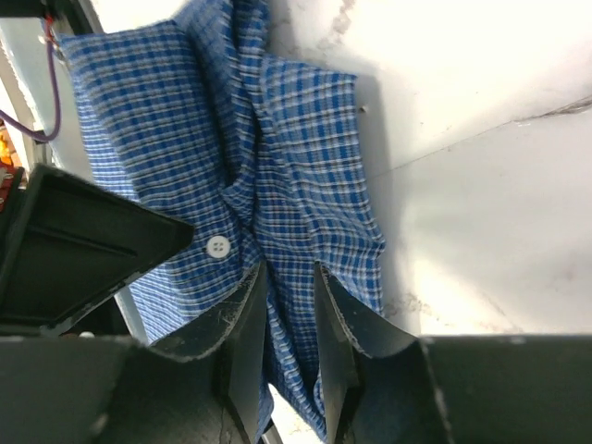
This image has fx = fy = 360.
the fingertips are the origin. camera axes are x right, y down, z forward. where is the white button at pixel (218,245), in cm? [-4.1, -0.8, 5.5]
